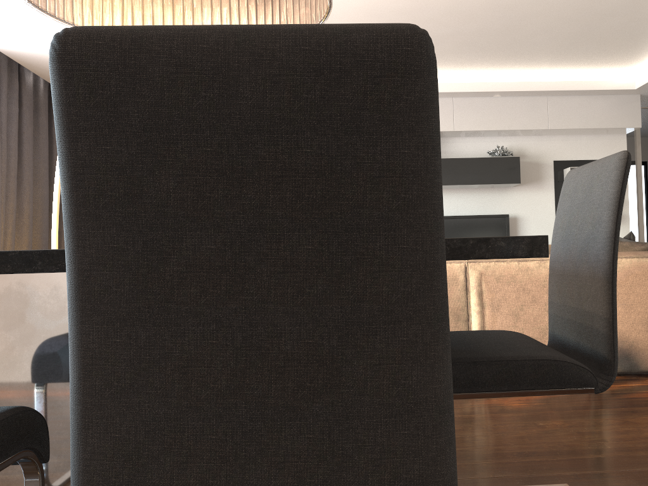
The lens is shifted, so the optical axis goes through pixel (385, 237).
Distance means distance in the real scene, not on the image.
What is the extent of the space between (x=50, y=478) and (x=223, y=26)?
1354 millimetres

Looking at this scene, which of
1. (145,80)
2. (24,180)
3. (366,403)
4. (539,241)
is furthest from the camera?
(24,180)

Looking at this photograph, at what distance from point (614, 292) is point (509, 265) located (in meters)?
1.82

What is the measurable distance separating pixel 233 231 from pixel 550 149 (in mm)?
6936

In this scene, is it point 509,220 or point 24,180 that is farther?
point 509,220

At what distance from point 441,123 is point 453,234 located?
134 centimetres

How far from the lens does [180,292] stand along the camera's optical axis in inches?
21.9

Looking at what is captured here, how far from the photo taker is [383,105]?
540 mm

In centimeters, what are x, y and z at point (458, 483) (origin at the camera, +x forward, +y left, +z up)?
(175, -23, -77)

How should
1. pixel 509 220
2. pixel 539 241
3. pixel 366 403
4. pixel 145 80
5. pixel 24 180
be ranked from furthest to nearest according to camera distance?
pixel 509 220 > pixel 24 180 > pixel 539 241 > pixel 366 403 > pixel 145 80

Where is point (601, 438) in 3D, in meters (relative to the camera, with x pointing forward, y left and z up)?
(2.11, -0.82, -0.76)

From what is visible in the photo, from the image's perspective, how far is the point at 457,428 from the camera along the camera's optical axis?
7.47 feet

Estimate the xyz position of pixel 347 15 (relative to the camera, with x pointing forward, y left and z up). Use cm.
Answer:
(464, 31, 185)

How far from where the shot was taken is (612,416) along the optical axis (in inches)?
93.0

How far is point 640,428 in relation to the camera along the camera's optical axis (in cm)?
221

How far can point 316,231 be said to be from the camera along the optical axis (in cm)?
56

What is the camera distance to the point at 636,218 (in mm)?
7364

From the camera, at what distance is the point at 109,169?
54 centimetres

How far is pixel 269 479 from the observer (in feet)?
1.86

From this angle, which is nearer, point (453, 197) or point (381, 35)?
point (381, 35)

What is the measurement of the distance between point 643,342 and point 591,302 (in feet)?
6.22

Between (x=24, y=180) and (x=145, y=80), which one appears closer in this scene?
(x=145, y=80)

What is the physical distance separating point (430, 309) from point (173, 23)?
1429 millimetres
